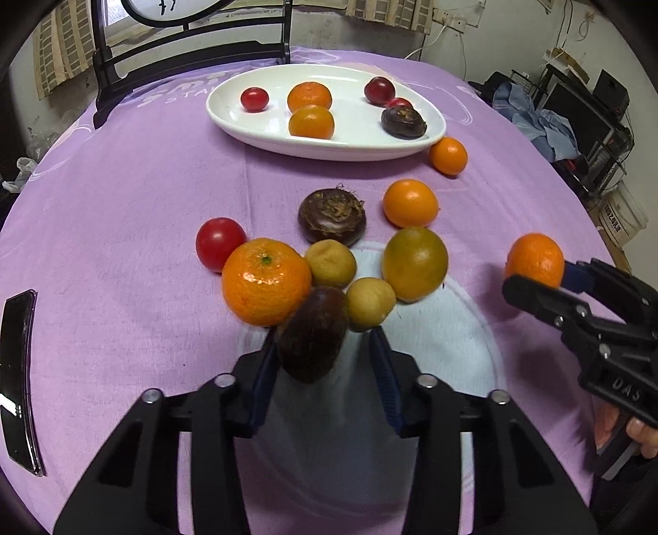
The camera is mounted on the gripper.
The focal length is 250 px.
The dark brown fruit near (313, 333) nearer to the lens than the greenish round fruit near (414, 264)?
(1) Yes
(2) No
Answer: (1)
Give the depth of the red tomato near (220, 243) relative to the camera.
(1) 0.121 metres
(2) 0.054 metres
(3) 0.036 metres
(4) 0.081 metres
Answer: (1)
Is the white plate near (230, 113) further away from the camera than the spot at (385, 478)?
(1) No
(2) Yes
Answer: (2)
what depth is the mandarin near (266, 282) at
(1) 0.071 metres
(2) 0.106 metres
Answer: (2)
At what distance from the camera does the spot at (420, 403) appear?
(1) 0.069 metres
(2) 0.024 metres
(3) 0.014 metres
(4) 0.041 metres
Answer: (1)
